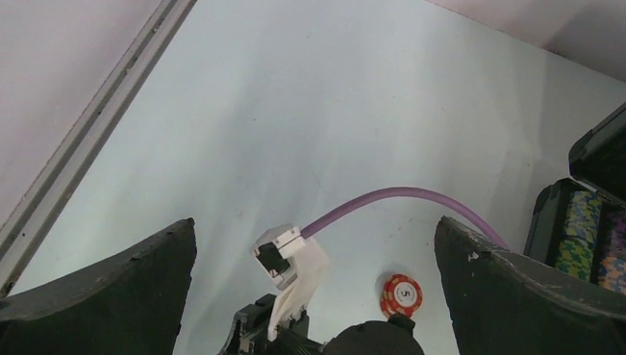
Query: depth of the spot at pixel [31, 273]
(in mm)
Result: Roughly 399 millimetres
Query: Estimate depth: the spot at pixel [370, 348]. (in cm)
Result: Roughly 21.6 centimetres
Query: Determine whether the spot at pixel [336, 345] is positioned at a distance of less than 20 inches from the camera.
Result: Yes
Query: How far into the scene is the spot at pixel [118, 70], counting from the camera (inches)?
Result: Roughly 21.4 inches
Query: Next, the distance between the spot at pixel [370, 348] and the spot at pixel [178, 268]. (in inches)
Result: Roughly 5.0 inches
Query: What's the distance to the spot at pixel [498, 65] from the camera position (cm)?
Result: Roughly 65.4 centimetres
